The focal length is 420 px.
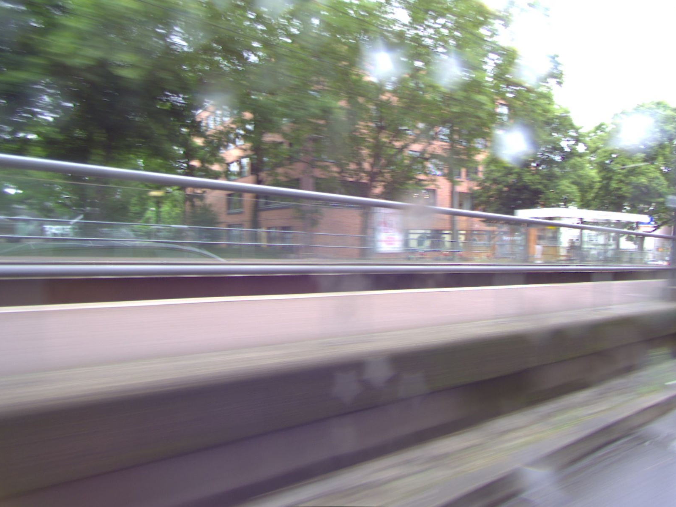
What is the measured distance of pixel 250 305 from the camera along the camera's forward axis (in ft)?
14.4

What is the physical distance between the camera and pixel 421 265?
1508 centimetres

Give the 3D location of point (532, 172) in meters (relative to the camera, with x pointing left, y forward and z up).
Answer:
(-14.17, 30.33, 5.65)

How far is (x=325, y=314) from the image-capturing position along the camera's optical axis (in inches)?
152

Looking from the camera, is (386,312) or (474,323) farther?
(386,312)

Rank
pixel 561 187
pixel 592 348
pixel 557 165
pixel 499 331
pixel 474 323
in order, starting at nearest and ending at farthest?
pixel 499 331, pixel 474 323, pixel 592 348, pixel 561 187, pixel 557 165

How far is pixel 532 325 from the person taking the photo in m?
3.76

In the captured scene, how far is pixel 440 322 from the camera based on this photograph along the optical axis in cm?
375

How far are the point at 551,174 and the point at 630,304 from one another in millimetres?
28321

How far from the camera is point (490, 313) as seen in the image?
437cm

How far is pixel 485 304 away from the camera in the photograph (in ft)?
16.6

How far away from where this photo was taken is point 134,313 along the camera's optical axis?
364 centimetres

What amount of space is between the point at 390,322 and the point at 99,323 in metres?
2.42

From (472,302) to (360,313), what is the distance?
174 cm

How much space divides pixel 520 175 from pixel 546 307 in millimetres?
28752

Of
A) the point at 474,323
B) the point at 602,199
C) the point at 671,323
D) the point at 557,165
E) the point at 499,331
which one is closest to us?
the point at 499,331

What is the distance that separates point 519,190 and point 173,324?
32.2 m

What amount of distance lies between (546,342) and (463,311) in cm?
88

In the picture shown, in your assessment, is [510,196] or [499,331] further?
[510,196]

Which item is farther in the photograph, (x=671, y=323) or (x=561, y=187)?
(x=561, y=187)

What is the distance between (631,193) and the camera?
39.3 m

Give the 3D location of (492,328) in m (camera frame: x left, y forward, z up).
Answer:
(-1.37, 3.68, -0.63)

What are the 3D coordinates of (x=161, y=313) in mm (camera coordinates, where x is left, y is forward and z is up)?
(1576, 3719, -515)
